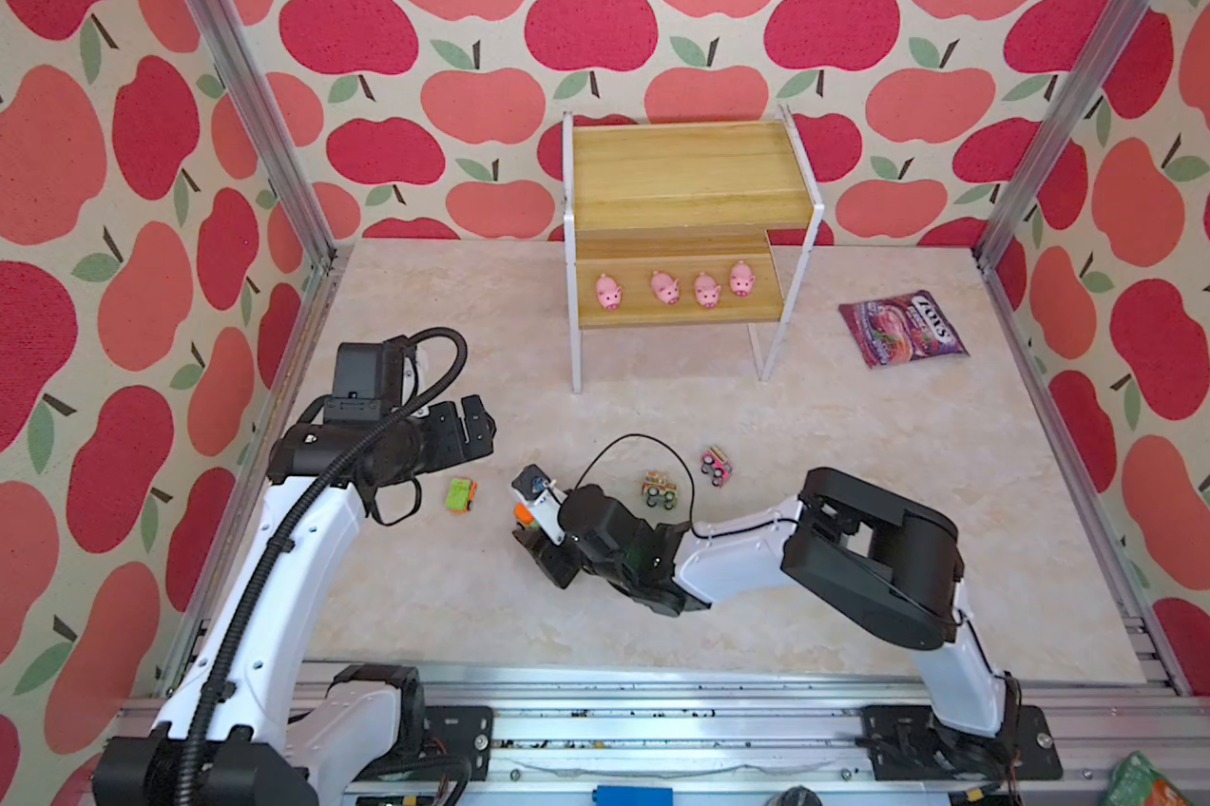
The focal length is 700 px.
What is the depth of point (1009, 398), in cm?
104.4
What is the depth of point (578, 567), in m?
0.799
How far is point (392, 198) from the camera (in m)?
1.184
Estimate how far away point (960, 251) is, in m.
1.239
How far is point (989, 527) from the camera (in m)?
0.910
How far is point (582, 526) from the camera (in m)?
0.705
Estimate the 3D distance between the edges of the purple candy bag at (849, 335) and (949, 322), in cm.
15.8
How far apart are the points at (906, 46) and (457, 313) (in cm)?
79.1
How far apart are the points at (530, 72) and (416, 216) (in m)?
0.347
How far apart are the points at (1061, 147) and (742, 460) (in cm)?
69.1
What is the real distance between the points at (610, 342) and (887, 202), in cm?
53.9
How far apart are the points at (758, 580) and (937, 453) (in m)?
0.502
